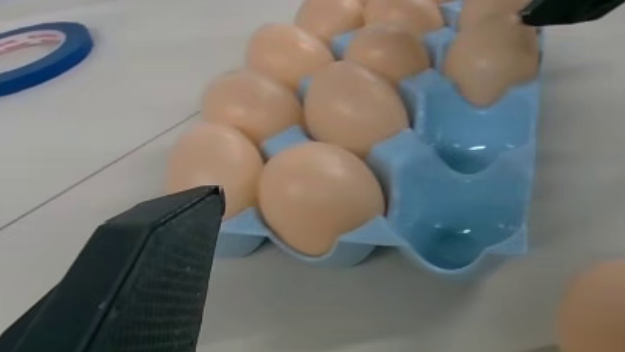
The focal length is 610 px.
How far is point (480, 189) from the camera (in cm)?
21.8
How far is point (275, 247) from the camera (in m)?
0.239
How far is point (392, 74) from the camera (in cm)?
25.9
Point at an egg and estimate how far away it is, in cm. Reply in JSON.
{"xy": [320, 192], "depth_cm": 19.6}
